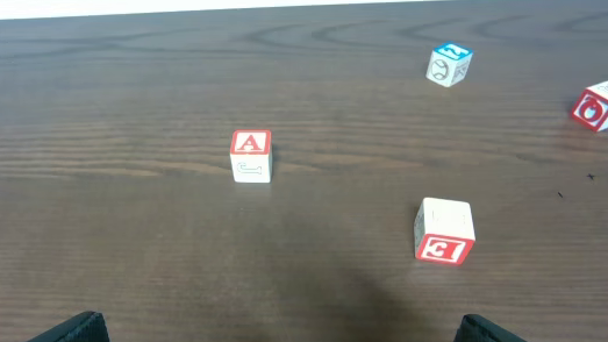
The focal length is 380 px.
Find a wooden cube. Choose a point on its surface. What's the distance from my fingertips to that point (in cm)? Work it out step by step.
Where the fingertips would meet: at (274, 333), depth ≈ 9.5 cm
Wooden cube: at (443, 222), depth ≈ 23.8 cm
Forward = object depth − fingertip depth = 23.8 − 9.5 = 14.3 cm
Right of the fingertips ≈ 10.5 cm
Down from the fingertips ≈ -1.9 cm
Total distance = √(forward² + right² + down²) = √(14.3² + 10.5² + (-1.9)²) = 17.8 cm
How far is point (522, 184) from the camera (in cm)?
29.8
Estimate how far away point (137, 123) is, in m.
0.371
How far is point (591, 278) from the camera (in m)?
0.241
